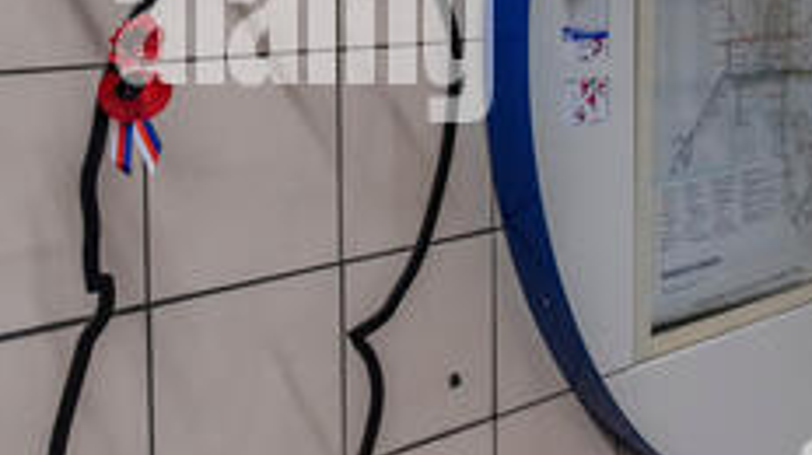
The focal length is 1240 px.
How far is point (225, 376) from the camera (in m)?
1.631
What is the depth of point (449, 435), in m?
1.857
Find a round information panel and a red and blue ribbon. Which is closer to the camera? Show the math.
Round information panel: pixel (764, 15), depth: about 214.8 cm
Red and blue ribbon: pixel (134, 96), depth: about 147.1 cm
Comparison: 147.1 < 214.8
Closer: red and blue ribbon
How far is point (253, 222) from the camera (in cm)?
164.3
